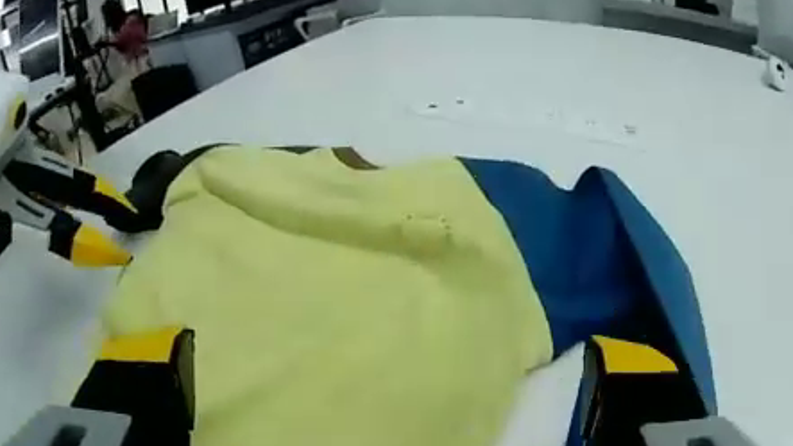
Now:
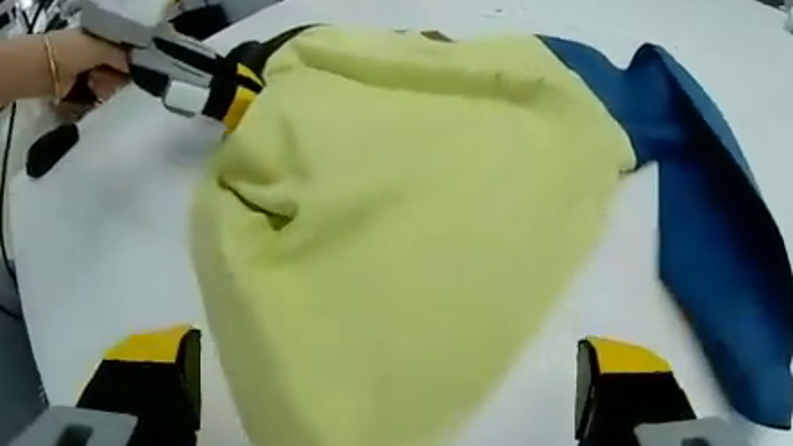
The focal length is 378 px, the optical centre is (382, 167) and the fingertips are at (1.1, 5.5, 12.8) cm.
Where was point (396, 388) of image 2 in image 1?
out of view
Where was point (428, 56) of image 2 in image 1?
[329, 195]
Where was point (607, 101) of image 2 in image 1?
[531, 258]
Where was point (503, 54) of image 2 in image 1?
[414, 193]
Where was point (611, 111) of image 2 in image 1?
[532, 276]
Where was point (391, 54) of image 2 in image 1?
[291, 191]
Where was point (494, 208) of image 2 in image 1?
[365, 421]
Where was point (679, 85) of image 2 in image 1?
[624, 227]
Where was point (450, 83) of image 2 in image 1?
[349, 234]
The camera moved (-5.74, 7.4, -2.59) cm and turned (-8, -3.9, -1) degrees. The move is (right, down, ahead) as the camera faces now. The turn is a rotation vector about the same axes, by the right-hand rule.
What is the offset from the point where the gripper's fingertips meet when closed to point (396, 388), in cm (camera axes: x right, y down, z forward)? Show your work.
Same point in image 1: out of view, so can't triangulate
Depth ≈ 12.8 cm
Right of the camera ≈ 0.5 cm
Down from the camera ≈ 8.5 cm
From the fingertips = (right, down, depth) − fingertips = (0.5, 8.5, 12.8) − (1.1, 5.5, 12.8) = (-0.6, 3.0, 0.0) cm
Would closing now pinch that exact spot? no
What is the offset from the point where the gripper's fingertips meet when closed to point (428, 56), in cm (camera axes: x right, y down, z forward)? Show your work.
Same point in image 1: (329, 195)
Lens distortion: small
Corrected for the turn = (329, 195) rotated by (8, 3.9, 1) degrees = (355, 141)
Shift in y = 141 − 56 = 85 px
Pixels from centre = 141 − 167 = -26 px
Depth = (focal length × move down − pixels from centre × move ahead) / shift = (378 × 7.4 − (-26) × (-2.59)) / 85 = (2797.2 − 67.34) / 85 = 2729.86 / 85 = 32.1 cm
Right of the camera ≈ 4.1 cm
Down from the camera ≈ -9.8 cm
From the fingertips = (right, down, depth) − fingertips = (4.1, -9.8, 32.1) − (1.1, 5.5, 12.8) = (3.0, -15.3, 19.3) cm
Would closing now pinch that exact spot? no
